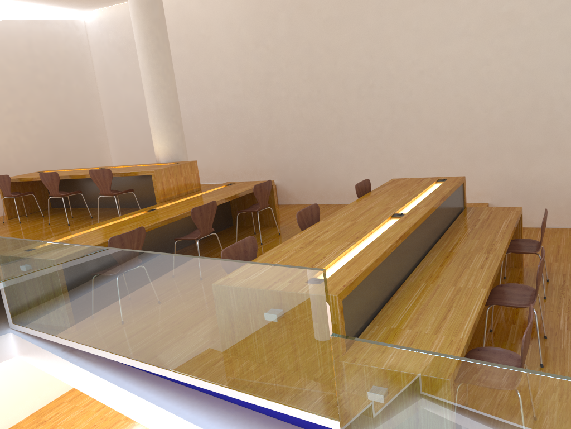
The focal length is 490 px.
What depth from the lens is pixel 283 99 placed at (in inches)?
292

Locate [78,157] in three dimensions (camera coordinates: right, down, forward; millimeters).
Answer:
(-3758, -1037, 8971)

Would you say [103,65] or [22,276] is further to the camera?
[103,65]

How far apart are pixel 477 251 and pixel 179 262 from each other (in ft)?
7.29

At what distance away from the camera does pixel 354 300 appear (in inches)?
102

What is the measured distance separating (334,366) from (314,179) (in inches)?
209

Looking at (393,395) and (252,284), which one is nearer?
(393,395)

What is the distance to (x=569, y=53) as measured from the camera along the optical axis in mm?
5509

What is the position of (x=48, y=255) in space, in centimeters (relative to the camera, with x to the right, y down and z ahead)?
(-172, 30, 359)

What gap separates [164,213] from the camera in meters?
5.02

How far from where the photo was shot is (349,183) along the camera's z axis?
7.22 meters

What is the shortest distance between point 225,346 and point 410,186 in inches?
111

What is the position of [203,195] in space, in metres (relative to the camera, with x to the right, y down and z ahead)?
(-0.97, -0.22, 5.84)

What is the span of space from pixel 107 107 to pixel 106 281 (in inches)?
272

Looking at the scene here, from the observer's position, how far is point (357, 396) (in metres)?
2.30

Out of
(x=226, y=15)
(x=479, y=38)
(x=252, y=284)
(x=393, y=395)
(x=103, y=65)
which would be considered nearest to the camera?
(x=393, y=395)

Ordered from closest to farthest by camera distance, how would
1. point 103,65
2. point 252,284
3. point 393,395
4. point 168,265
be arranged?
point 393,395, point 252,284, point 168,265, point 103,65

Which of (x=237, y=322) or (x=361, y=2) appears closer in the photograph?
(x=237, y=322)

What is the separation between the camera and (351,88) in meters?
6.86

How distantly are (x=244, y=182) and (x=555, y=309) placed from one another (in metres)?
3.87

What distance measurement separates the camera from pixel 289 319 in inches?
95.3

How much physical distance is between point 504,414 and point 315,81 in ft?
19.2

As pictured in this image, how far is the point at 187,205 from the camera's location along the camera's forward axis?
530 centimetres
